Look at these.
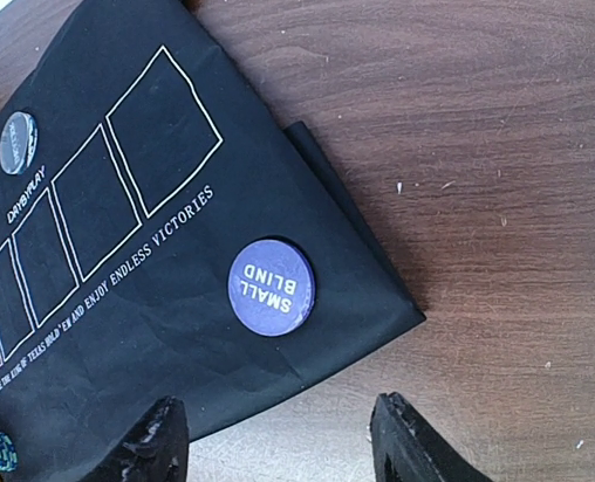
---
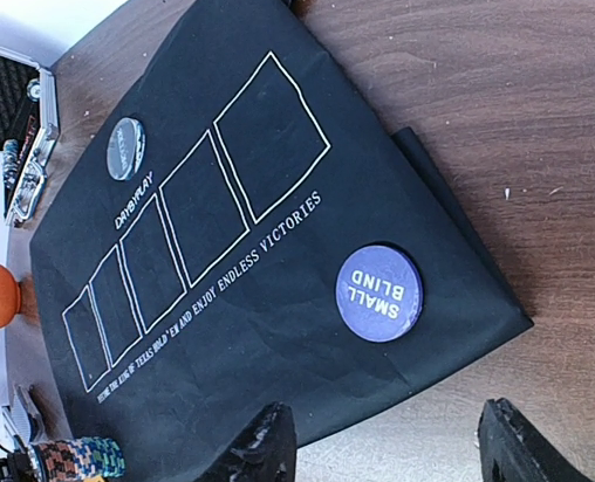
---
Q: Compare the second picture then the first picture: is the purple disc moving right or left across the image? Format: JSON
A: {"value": "left"}
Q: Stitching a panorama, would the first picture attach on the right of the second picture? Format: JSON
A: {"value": "yes"}
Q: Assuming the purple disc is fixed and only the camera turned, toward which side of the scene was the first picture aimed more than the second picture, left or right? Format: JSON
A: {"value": "right"}
